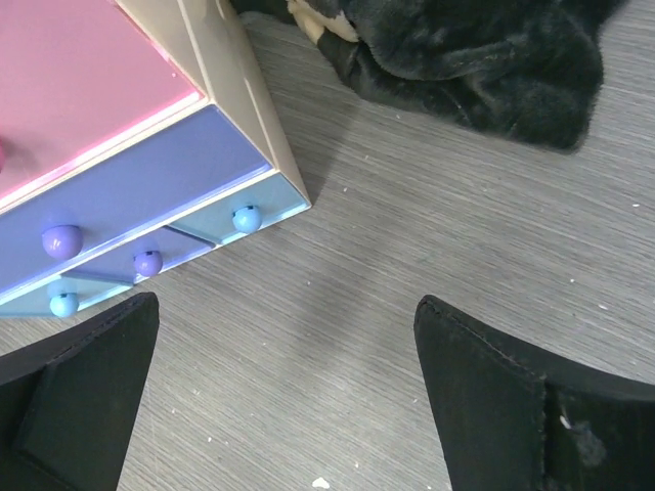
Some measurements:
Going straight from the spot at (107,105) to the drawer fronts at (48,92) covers 0.7 in.
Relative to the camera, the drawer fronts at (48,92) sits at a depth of 5.0 in.
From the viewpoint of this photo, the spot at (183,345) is 12.6 in away.
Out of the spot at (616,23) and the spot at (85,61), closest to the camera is the spot at (85,61).
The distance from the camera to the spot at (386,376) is 11.4 in.
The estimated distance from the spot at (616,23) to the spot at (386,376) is 10.6 in.
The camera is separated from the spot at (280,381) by 11.9 in.
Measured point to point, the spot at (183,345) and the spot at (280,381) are 3.1 in apart.
